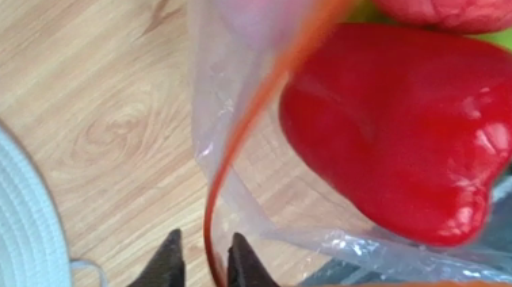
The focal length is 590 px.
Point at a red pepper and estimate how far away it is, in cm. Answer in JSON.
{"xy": [408, 104], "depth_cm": 19.0}
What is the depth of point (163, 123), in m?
0.332
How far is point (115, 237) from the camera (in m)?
0.348
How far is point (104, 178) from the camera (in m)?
0.334
